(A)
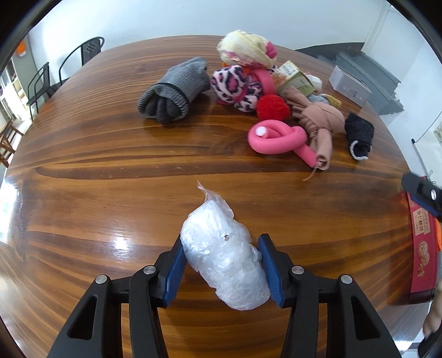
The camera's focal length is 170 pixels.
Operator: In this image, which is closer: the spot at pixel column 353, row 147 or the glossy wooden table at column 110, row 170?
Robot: glossy wooden table at column 110, row 170
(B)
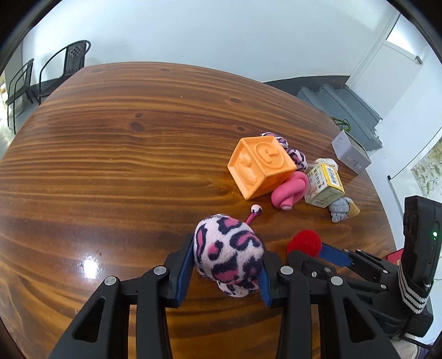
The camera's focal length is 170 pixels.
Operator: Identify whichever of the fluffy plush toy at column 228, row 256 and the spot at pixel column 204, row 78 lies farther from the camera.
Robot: spot at pixel column 204, row 78
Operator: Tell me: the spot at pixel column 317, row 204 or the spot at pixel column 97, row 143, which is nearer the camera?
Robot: spot at pixel column 97, row 143
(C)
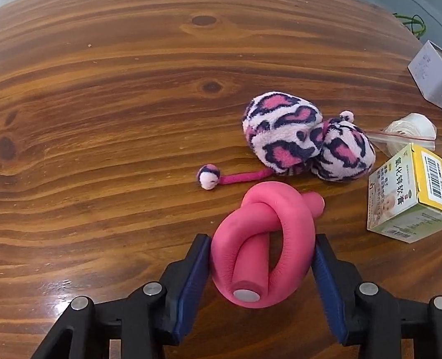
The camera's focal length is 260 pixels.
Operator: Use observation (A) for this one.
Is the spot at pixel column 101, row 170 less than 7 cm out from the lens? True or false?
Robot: false
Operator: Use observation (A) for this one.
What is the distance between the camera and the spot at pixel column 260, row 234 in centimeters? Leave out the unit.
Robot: 13.7
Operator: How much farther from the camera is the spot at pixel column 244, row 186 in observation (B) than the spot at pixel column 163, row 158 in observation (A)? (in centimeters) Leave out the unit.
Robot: 4.3
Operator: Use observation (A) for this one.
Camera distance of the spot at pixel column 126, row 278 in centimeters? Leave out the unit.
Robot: 7.0
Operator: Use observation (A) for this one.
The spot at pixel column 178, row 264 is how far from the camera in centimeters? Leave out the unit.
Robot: 8.7
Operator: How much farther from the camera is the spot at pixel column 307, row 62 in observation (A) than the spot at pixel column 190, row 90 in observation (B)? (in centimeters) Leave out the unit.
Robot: 7.1
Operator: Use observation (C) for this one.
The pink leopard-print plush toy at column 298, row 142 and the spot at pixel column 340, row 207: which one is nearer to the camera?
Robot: pink leopard-print plush toy at column 298, row 142
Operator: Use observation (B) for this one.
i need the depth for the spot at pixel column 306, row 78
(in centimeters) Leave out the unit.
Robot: 136.1
